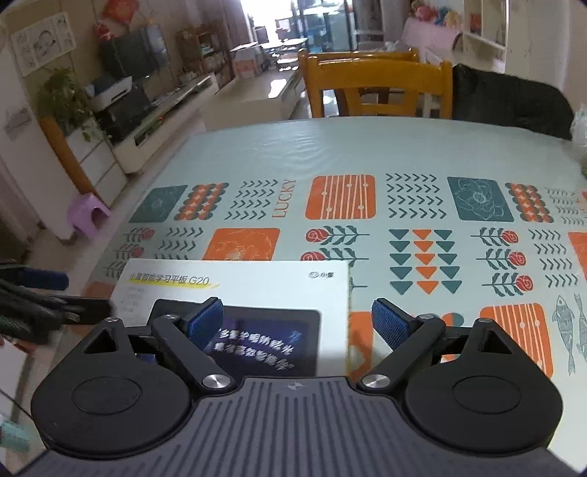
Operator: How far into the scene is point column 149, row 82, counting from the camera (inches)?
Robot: about 100.0 inches
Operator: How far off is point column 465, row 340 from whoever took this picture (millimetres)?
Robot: about 75 millimetres
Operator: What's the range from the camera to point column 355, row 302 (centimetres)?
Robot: about 29.0 centimetres
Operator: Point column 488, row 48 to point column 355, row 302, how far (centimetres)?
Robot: about 182.1 centimetres
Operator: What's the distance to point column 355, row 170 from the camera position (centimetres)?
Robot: about 44.5 centimetres
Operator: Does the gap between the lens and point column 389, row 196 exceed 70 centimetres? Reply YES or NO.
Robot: NO
